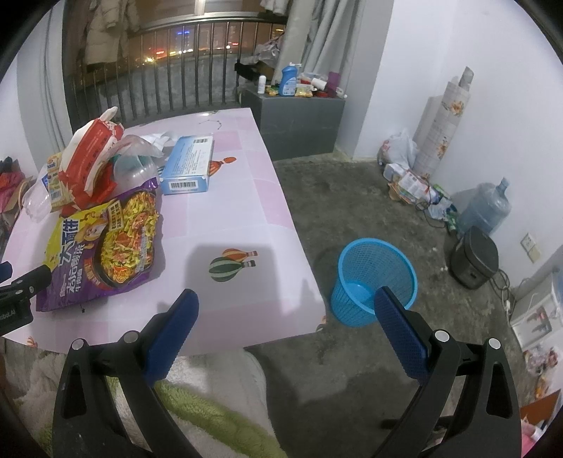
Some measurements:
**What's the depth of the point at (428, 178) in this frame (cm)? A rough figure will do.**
About 133 centimeters.

